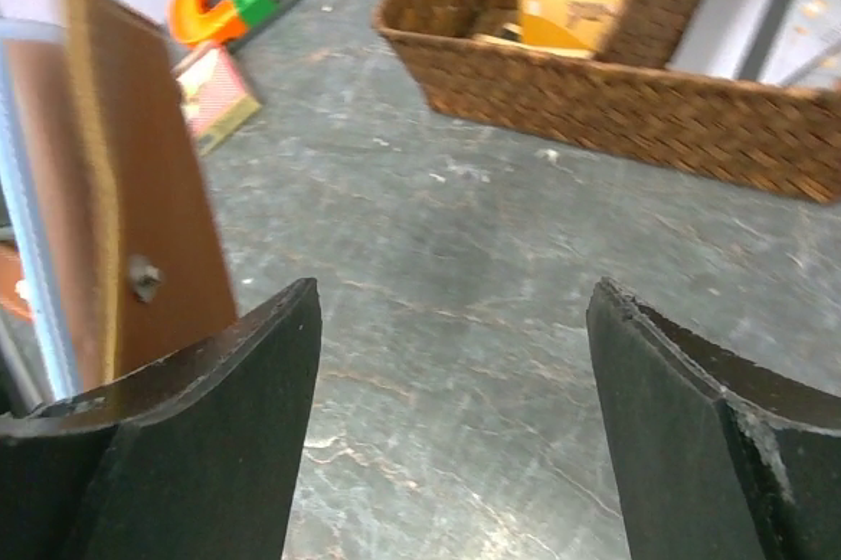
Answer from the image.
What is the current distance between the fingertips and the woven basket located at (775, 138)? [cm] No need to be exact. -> 18 cm
